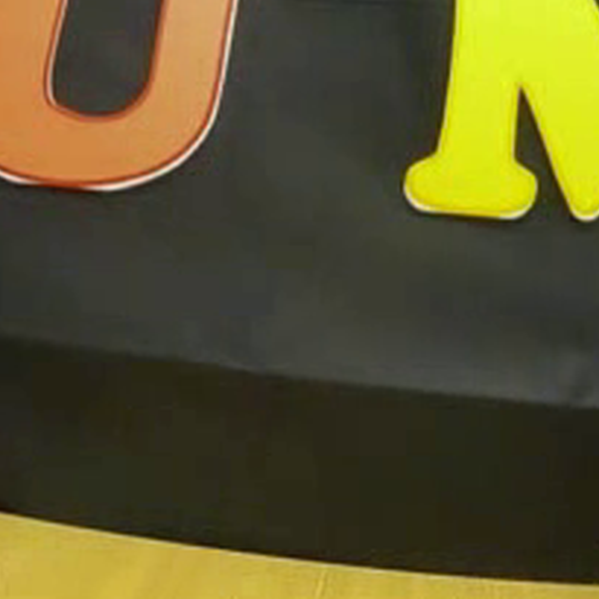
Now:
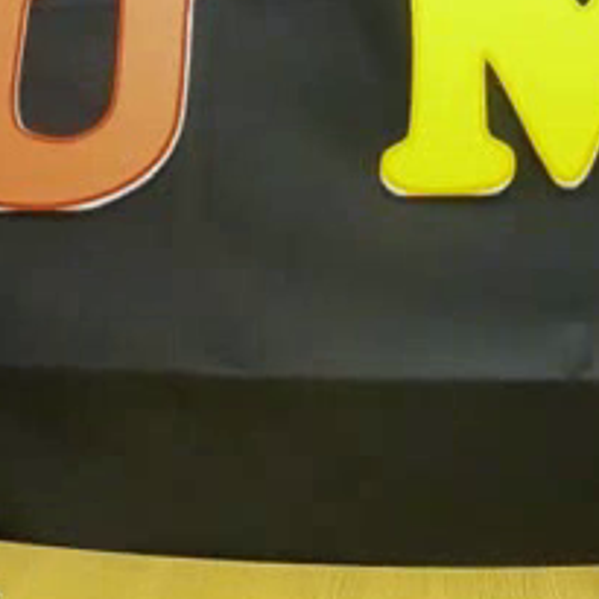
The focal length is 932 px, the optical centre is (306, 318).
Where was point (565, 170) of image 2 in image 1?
[583, 203]
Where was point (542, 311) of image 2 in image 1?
[547, 336]
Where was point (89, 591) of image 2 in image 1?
[78, 569]
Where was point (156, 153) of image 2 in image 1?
[185, 142]
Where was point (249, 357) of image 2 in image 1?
[257, 354]
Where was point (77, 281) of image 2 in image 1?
[91, 261]
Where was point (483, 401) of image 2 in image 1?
[480, 418]
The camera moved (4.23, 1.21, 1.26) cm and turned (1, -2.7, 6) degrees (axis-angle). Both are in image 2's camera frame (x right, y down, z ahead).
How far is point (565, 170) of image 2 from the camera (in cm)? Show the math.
Same point in image 1: (583, 203)
Lens distortion: too large to triangulate
Depth ≈ 69.7 cm
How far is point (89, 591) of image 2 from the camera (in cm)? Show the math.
Same point in image 1: (78, 569)
Lens distortion: too large to triangulate
Depth ≈ 62.9 cm
